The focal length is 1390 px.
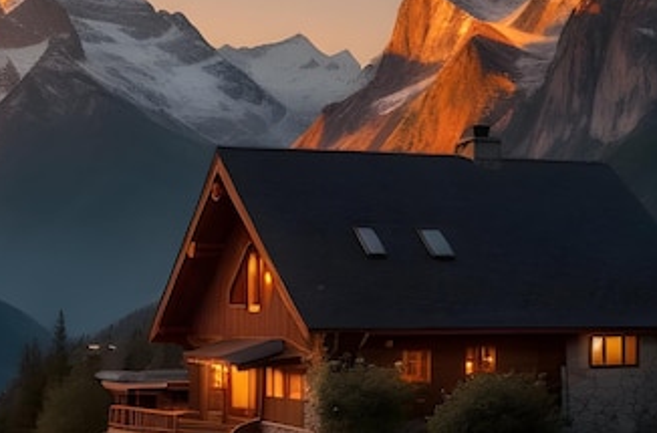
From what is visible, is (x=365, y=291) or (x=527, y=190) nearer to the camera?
(x=365, y=291)

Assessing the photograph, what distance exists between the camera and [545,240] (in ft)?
158

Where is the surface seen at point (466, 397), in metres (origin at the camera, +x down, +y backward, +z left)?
(5.01, -38.65, -3.80)

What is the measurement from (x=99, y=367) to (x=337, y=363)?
115ft

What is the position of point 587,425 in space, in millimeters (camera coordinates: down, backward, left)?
(6642, -44543, -8188)

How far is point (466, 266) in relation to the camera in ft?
149

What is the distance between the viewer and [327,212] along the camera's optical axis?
46.1 m

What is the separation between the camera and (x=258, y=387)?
46383 millimetres

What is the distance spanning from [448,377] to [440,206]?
706 centimetres

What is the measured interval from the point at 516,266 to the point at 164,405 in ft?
52.2

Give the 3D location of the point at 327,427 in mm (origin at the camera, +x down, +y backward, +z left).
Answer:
(6025, -39597, 34)

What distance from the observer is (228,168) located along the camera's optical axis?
46.3 metres

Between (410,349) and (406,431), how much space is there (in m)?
3.26

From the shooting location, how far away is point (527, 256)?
46.9m

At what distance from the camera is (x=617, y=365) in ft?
149

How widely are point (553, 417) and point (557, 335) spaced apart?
5537mm

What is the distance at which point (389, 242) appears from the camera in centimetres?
4550

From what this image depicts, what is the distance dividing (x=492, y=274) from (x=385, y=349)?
4734 mm

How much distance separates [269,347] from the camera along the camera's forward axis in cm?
4477

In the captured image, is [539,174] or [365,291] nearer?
[365,291]
